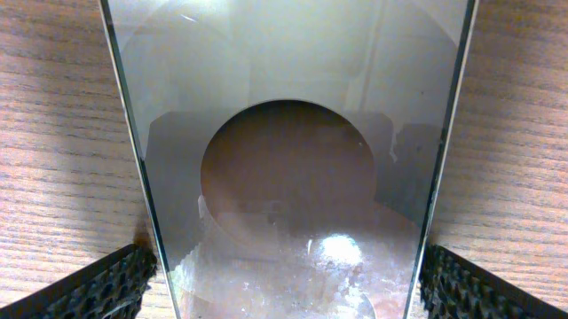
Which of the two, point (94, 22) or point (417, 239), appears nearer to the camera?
point (94, 22)

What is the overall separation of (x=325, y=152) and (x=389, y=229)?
0.033 meters

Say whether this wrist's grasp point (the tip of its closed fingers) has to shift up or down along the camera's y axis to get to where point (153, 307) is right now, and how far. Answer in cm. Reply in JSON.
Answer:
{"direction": "down", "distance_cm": 2.1}

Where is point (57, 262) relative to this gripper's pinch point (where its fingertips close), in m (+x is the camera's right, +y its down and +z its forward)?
(-0.077, 0.001, 0.002)

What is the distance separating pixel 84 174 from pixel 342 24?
0.276 feet

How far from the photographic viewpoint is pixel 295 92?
0.072m

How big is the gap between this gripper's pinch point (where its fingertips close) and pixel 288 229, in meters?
0.015

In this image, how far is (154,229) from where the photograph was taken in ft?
0.289

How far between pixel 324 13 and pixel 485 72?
0.046m

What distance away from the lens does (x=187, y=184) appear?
0.269 ft

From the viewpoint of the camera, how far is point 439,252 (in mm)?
90

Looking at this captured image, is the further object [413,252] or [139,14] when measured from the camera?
[413,252]

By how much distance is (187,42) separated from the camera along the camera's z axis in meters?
0.068

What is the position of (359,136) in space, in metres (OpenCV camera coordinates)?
(0.020, -0.006, 0.077)

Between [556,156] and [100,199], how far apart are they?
138mm

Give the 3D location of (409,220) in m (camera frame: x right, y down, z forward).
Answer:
(0.038, 0.018, 0.088)

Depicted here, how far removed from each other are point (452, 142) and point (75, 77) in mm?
104

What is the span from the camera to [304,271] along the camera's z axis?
9.4 centimetres

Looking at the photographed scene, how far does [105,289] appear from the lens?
0.077 m

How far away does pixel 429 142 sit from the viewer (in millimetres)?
78

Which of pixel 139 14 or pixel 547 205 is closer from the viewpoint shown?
pixel 139 14

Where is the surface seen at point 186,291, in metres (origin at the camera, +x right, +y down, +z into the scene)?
(-0.034, 0.045, 0.097)

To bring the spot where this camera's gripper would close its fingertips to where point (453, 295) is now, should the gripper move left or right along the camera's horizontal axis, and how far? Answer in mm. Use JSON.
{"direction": "right", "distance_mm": 49}

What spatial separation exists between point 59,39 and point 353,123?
0.078m

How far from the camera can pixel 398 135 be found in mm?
77
